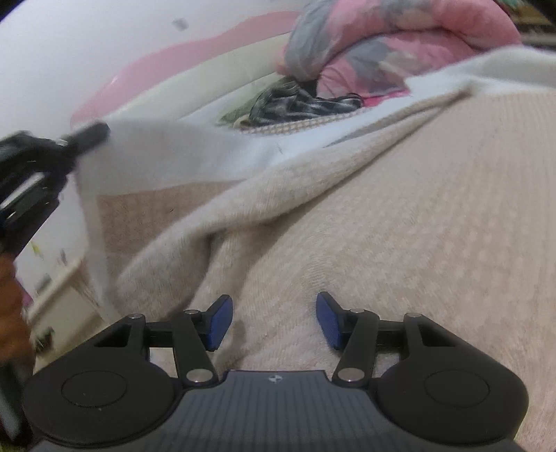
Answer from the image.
the pink headboard at (180, 63) z-depth:
0.869 m
camera range gap the dark plaid cloth at (302, 100) over the surface at (301, 404):
0.458 m
depth of the large beige knit garment at (400, 215):
0.162 m
the surface at (398, 147) observed depth:
0.253 m
